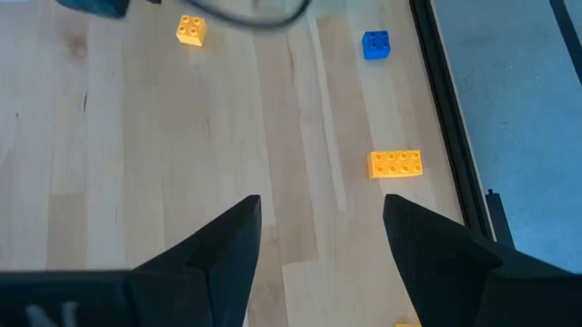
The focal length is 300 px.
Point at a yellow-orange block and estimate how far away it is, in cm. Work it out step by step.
Location: (391, 163)
Endpoints: (369, 165), (421, 162)
Apparent size = √((421 - 369)² + (165 - 162)²) = 52 px
Physical size ≈ 6.9 cm
Depth = focal length · physical size / apparent size = 300 · 6.9 / 52 = 39.8 cm
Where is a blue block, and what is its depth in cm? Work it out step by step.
Location: (375, 40)
Endpoints: (362, 46), (389, 43)
Apparent size = √((389 - 362)² + (46 - 43)²) = 27 px
Physical size ≈ 3.7 cm
Depth = focal length · physical size / apparent size = 300 · 3.7 / 27 = 41.1 cm
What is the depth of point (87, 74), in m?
0.406
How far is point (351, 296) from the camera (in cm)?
36.2
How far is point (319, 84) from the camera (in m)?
0.417
